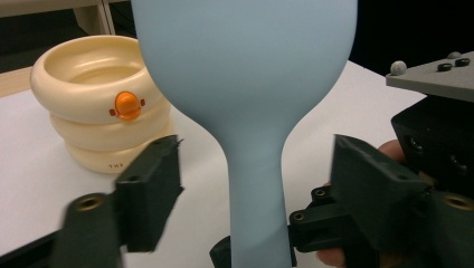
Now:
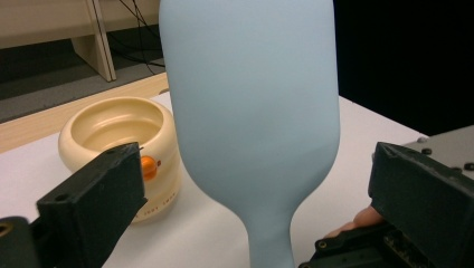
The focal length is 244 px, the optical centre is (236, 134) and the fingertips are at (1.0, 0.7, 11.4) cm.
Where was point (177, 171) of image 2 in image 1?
[168, 116]
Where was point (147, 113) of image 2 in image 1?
[135, 57]
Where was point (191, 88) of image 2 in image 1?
out of view
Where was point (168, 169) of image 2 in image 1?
[157, 113]
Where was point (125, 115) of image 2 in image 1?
[111, 58]
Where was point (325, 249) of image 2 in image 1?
[323, 197]
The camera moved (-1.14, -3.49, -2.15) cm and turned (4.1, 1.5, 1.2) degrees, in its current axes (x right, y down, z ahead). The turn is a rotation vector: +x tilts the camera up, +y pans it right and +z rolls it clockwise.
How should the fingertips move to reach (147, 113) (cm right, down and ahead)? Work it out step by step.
Same point in image 1: (135, 57)
Lens distortion: small
Without the rotation = (135, 57) rotated by (-4.1, -1.5, -1.2) degrees = (128, 77)
Shift in y = 77 − 113 = -36 px
Pixels from centre = 77 − 134 = -57 px
Depth = (focal length × move down − pixels from centre × move ahead) / shift = (244 × (-3.49) − (-57) × (-2.15)) / (-36) = (-851.56 − 122.55) / (-36) = -974.11 / (-36) = 27.1 cm
Right of the camera ≈ -10.1 cm
Down from the camera ≈ -2.3 cm
From the fingertips = (right, down, depth) − fingertips = (-10.1, -2.3, 27.1) − (1.0, 0.7, 11.4) = (-11.1, -3.0, 15.7) cm
Would closing now pinch that exact spot? no
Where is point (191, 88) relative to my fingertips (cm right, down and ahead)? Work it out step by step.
Same point in image 1: out of view, so can't triangulate
Depth by eye ≈ 8.1 cm
Right of the camera = (x − centre x) × depth / focal length = (191 − 236) × 8.1 / 244 = -1.5 cm
Down from the camera = (y − centre y) × depth / focal length = (88 − 134) × 8.1 / 244 = -1.5 cm
From the fingertips = (right, down, depth) − fingertips = (-1.5, -1.5, 8.1) − (1.0, 0.7, 11.4) = (-2.5, -2.2, -3.3) cm
Would closing now pinch that exact spot? no
